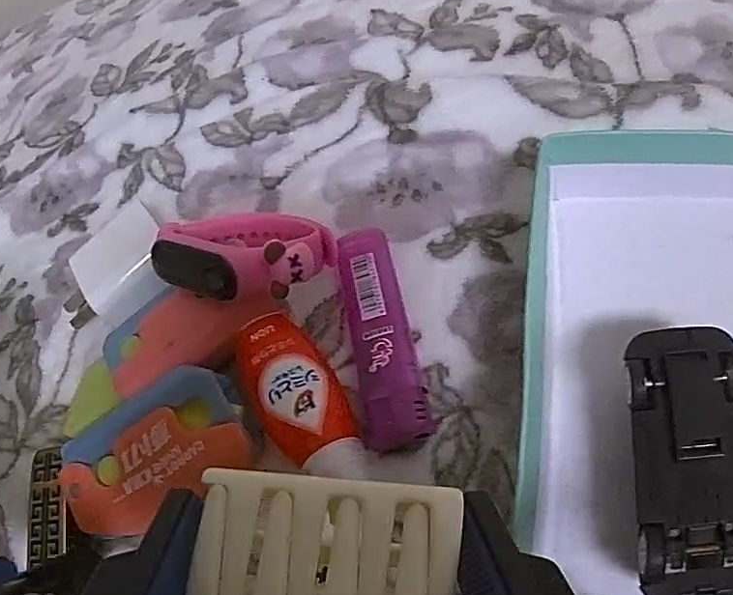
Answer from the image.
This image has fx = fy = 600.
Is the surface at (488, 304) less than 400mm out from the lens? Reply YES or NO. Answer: YES.
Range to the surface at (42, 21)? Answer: 514mm.
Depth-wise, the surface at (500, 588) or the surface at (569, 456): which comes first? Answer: The surface at (500, 588).
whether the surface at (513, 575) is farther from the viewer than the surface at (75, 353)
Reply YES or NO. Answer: NO.
